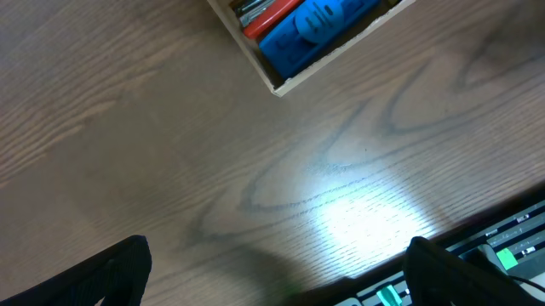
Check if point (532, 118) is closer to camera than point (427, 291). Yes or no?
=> no
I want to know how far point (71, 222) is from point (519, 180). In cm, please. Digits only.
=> 61.9
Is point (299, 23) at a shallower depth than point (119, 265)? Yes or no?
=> no
